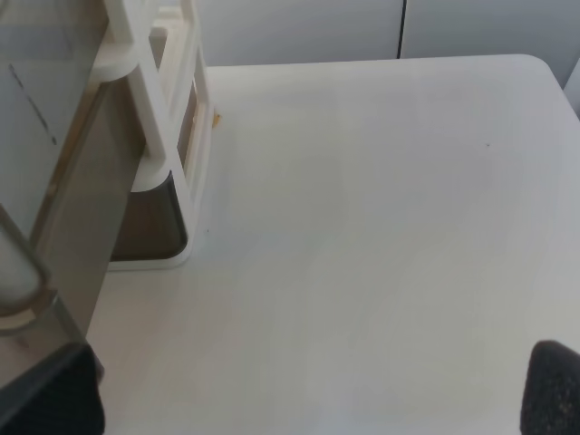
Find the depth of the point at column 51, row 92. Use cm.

Around 25.6cm.

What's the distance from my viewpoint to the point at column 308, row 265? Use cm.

That's 44.5cm.

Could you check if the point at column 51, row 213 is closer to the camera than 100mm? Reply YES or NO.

NO

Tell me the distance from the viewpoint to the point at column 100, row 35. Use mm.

The camera is 311mm from the point at column 100, row 35.

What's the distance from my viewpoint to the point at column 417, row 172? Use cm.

Maybe 50.9cm.

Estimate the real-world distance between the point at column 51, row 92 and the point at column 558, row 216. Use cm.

Looks like 40.7cm.

